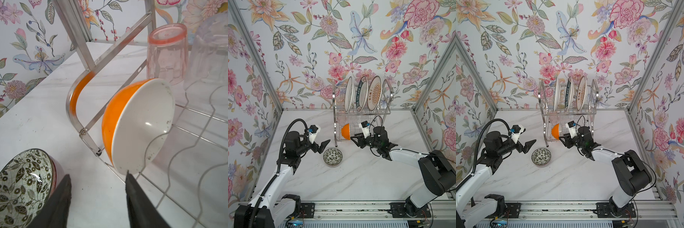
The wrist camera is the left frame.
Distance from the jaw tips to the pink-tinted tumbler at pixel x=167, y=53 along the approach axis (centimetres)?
It's 15.9 centimetres.

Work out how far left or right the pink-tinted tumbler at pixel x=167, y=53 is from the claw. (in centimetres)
Estimate: 11.7 centimetres to the right.

